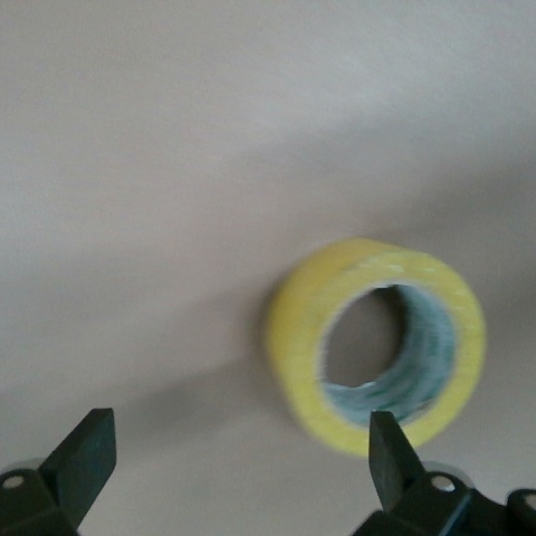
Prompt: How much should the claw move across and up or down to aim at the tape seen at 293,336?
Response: About 22 mm right and 27 mm up.

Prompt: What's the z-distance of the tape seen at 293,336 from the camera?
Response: That's 211 mm.

